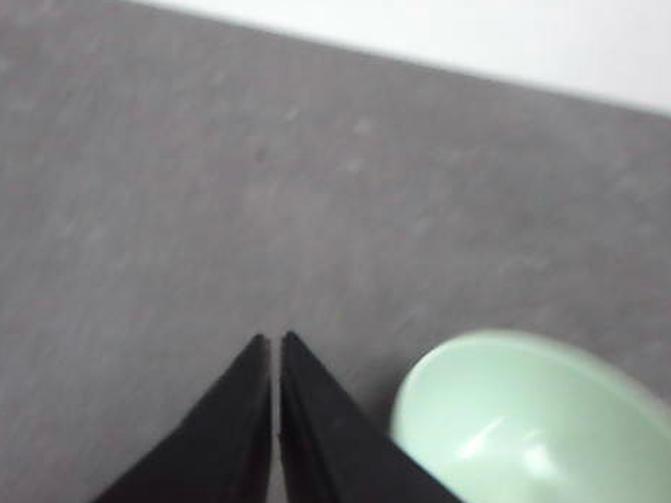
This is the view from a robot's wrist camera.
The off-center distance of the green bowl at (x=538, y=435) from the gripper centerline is 12.2 cm to the right.
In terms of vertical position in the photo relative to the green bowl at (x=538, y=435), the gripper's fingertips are further up.
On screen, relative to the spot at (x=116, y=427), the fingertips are higher.
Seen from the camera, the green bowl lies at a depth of 31.2 cm.
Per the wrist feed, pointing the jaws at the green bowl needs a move down.
